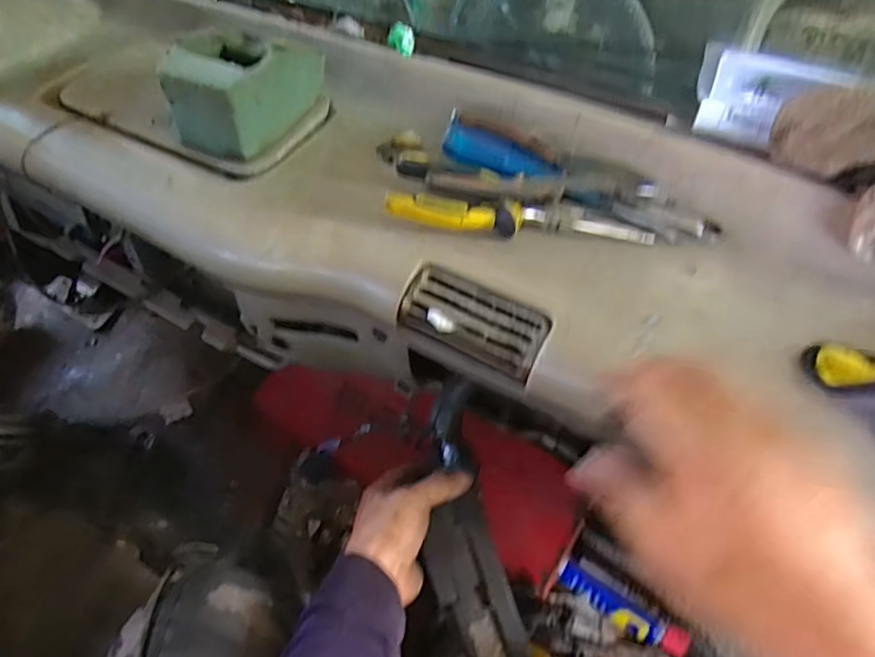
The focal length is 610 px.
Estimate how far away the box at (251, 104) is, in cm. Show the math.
Edges: (157, 75), (324, 75)
True size ≈ 15.4 cm
Size in the image = 324 − 157 = 167 px
Distance from the camera = focal length × true size ÷ size in the image = 610 × 15.4 ÷ 167 = 56.3 cm
